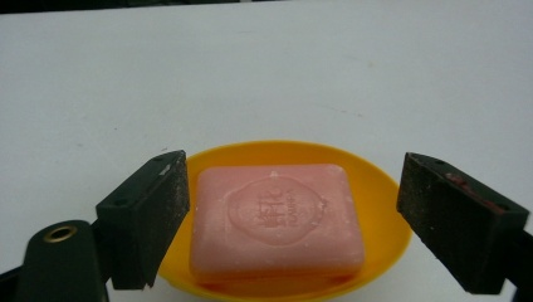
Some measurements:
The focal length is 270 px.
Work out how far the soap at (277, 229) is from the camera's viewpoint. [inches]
It's roughly 4.7 inches from the lens.
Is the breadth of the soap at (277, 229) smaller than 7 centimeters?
yes
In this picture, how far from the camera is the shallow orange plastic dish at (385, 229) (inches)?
Close to 5.2 inches.
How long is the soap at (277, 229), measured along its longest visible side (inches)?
I'd put the soap at (277, 229) at 2.9 inches.
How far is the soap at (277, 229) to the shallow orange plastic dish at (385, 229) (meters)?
I get 0.056 meters.
